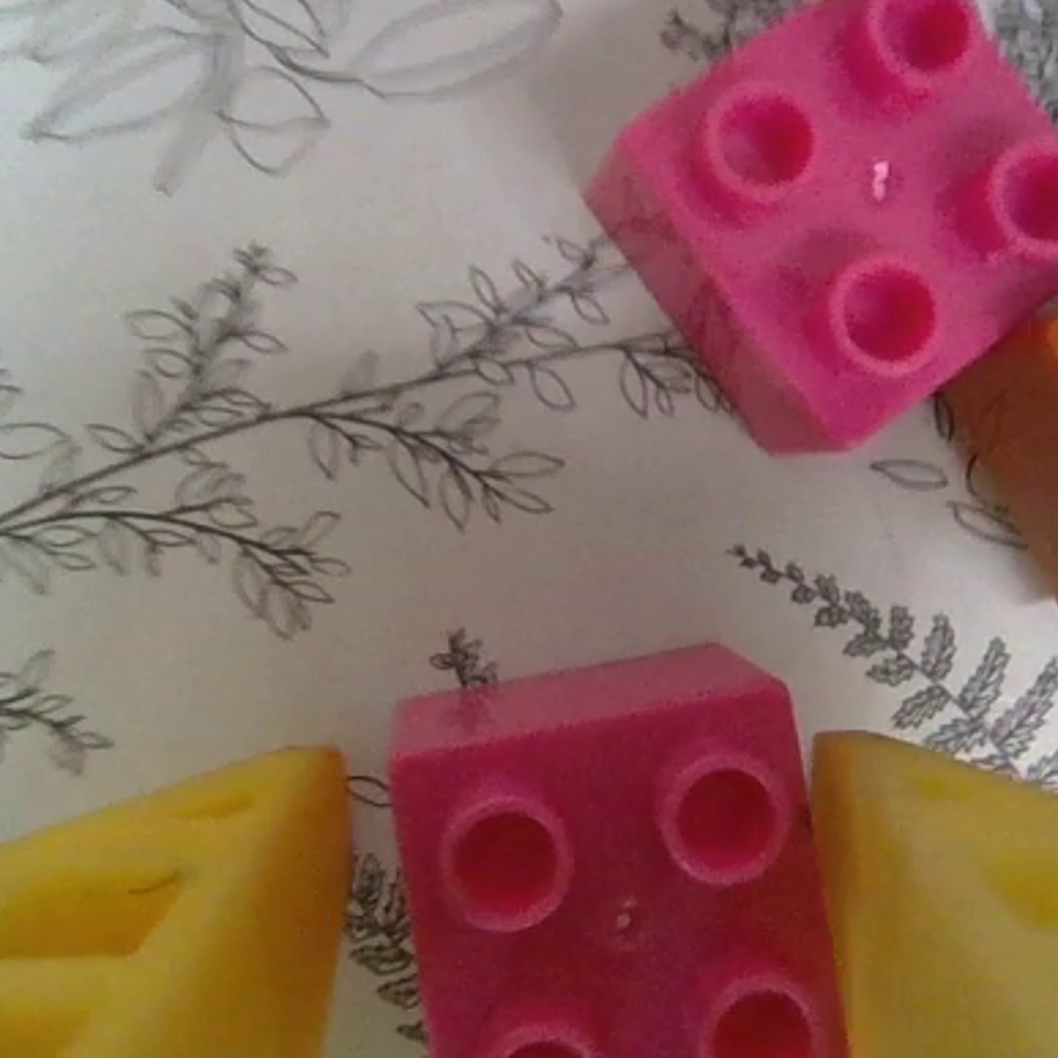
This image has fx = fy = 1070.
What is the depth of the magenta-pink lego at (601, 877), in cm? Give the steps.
Actual size ≈ 3.0 cm
Opposite edges: (410, 907), (812, 845)
Apparent size = √((812 - 410)² + (907 - 845)²) = 407 px
Depth = focal length × actual size / apparent size = 1070 × 3.0 / 407 = 7.9 cm
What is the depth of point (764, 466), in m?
0.103
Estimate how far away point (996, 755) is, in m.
0.104
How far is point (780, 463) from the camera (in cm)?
10.3
